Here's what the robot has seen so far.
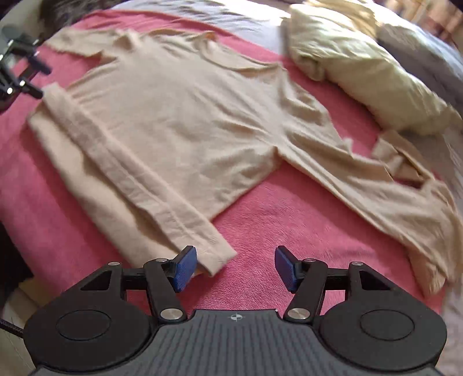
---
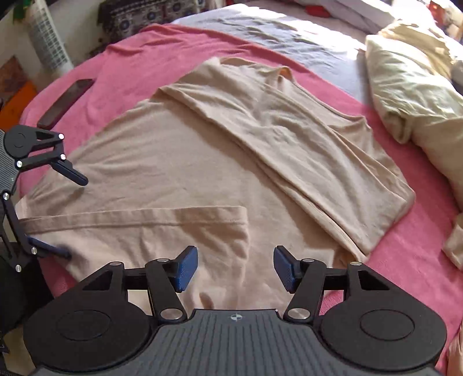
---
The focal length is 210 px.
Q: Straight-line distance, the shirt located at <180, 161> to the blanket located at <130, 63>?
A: It comes to 14.4in.
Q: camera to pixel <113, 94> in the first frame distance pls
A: Roughly 10.1in from the viewpoint.
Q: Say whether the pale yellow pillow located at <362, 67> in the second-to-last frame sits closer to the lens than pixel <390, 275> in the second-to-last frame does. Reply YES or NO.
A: NO
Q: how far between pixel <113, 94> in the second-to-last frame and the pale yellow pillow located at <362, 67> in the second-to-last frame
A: The distance is about 17.3in.
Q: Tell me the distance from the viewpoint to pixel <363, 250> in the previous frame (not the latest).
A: Roughly 8.9in.
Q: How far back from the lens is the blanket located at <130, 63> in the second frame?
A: The camera is 15.6in from the blanket located at <130, 63> in the second frame.
